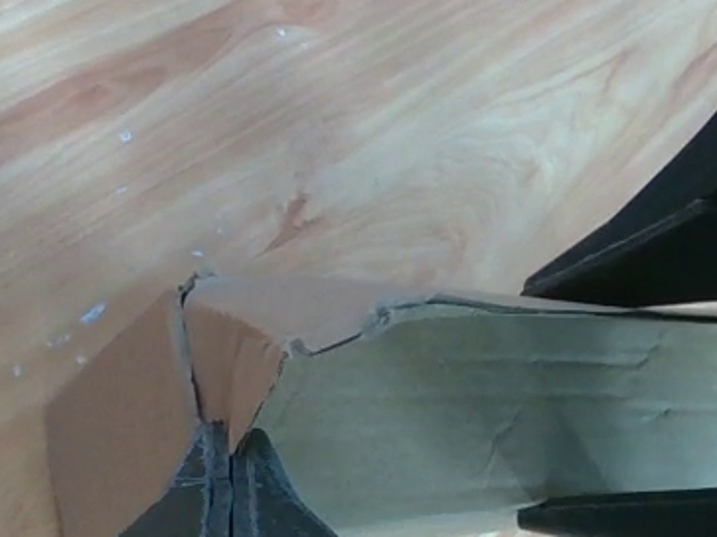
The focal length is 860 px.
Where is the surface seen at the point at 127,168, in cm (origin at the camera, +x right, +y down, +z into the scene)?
(-6.8, -2.9, 24.7)

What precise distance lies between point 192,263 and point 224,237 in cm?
1.4

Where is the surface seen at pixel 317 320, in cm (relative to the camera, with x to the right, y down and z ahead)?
(-0.7, 0.8, 13.1)

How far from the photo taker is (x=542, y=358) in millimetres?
190

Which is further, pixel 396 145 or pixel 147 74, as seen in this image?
pixel 396 145

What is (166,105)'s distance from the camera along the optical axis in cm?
25.8

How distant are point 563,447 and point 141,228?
0.132 m

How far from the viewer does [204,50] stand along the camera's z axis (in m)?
0.269

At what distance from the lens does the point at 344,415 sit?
164 millimetres

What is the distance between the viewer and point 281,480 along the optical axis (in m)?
0.115

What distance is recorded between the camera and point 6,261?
0.222 m

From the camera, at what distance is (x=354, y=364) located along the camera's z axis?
16.6cm

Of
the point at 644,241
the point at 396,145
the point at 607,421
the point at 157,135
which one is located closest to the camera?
the point at 644,241

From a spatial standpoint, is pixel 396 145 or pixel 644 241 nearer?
pixel 644 241

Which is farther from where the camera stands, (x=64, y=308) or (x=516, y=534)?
(x=516, y=534)

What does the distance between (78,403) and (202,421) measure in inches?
3.13

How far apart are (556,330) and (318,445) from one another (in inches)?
2.53

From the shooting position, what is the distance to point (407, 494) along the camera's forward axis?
0.169 meters

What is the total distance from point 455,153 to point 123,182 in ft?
0.423

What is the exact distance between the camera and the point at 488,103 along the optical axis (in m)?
0.336

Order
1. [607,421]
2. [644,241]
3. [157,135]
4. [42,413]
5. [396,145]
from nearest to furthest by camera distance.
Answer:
1. [644,241]
2. [607,421]
3. [42,413]
4. [157,135]
5. [396,145]

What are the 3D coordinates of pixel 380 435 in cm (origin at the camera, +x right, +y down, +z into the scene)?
(0.4, 3.3, 16.7)

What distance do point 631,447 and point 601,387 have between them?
0.62 inches
